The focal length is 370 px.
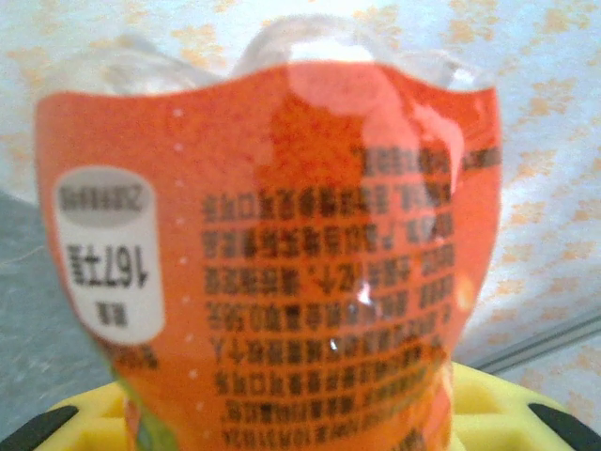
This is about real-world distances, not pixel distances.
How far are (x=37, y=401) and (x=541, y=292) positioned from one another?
0.801 metres

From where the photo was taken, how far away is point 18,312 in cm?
45.4

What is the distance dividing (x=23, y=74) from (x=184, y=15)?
0.676 feet

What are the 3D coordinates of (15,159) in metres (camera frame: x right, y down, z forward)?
(-0.380, -0.091, 0.495)

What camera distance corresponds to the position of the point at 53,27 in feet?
1.256

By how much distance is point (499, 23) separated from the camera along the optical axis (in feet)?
1.229

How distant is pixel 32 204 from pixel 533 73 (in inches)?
27.06

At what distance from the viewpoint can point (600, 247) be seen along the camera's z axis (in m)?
0.598

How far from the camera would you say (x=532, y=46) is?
38.9 centimetres

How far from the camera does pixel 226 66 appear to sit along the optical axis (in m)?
0.407

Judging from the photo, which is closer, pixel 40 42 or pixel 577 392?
pixel 40 42

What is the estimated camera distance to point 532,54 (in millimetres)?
394

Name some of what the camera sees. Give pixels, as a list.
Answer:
- orange-labelled bottle (283,272)

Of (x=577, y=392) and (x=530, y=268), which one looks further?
(x=577, y=392)

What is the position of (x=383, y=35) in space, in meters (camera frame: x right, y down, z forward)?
(0.091, -0.198, 0.381)

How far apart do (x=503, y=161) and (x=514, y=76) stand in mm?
117

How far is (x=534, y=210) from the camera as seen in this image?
1.793 feet
